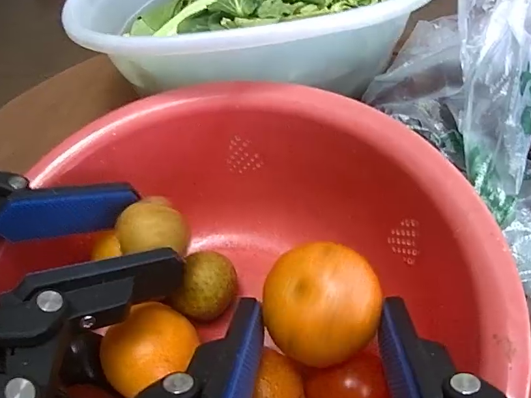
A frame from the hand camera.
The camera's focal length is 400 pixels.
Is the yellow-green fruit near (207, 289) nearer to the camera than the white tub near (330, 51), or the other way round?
The yellow-green fruit.

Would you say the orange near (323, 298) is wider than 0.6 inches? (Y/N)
Y.

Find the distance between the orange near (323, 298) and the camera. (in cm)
10.2 centimeters.

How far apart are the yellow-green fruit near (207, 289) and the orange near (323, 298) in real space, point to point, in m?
0.060 meters.

